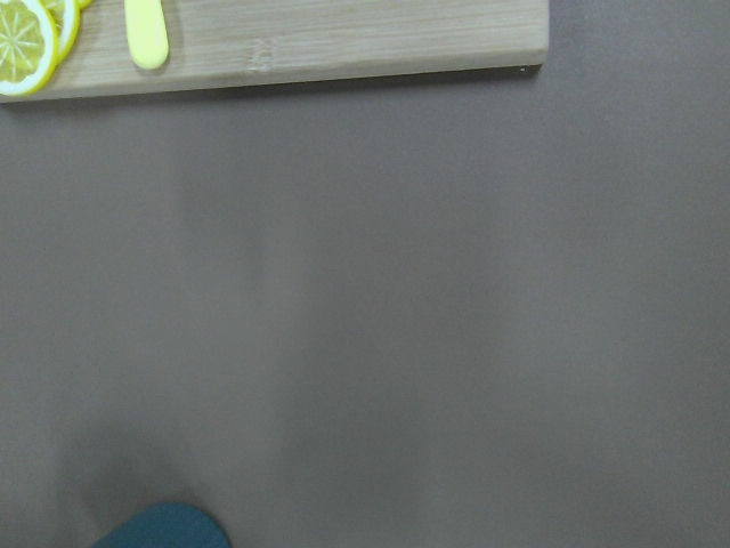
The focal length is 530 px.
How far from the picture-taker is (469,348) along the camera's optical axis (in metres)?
0.278

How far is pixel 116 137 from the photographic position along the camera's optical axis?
31.2cm

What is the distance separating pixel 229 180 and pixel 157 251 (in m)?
0.061

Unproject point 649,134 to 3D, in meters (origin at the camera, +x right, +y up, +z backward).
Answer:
(0.138, 0.067, -0.257)

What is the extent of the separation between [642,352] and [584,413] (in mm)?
42

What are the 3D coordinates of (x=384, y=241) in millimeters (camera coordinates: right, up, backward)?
(10, 17, -284)

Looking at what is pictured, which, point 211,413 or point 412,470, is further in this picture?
point 211,413

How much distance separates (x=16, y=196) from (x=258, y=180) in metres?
0.160

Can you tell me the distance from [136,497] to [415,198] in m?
0.245

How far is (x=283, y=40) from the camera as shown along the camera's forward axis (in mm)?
274

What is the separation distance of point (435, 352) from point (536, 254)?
0.073 metres

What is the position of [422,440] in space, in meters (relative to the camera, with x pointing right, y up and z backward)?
(0.030, -0.091, -0.285)

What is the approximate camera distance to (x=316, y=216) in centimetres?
29.1

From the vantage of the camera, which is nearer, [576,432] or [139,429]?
[576,432]

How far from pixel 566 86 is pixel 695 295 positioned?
12.0 centimetres

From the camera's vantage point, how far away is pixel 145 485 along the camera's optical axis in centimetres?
31.8

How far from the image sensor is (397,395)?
11.30 inches

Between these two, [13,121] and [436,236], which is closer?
[436,236]

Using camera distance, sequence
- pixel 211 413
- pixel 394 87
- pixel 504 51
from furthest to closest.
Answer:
pixel 211 413, pixel 394 87, pixel 504 51

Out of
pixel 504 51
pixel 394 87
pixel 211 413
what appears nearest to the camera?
pixel 504 51

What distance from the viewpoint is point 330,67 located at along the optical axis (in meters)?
0.270

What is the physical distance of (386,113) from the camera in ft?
0.924

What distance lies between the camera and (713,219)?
25.3 centimetres
